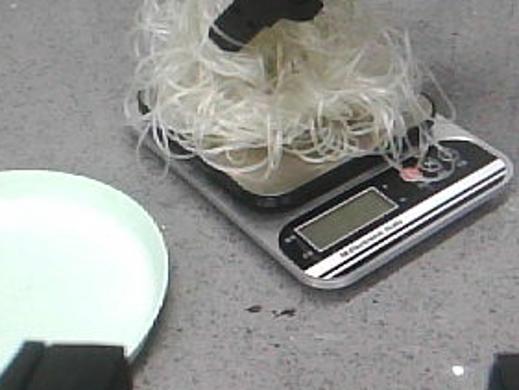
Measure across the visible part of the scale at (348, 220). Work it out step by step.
True span ≈ 14.9 cm
Edge pixels: (238, 227), (508, 182)
Apparent span = √((508 − 238)² + (227 − 182)²) = 274 px
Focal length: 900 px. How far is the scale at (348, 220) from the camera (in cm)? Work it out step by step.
Depth = focal length × true span ÷ apparent span = 900 × 14.9 ÷ 274 = 48.9 cm
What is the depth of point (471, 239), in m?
0.488
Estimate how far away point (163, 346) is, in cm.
43.4
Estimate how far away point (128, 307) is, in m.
0.442
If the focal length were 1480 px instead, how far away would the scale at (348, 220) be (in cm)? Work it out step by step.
Depth = focal length × true span ÷ apparent span = 1480 × 14.9 ÷ 274 = 80.5 cm
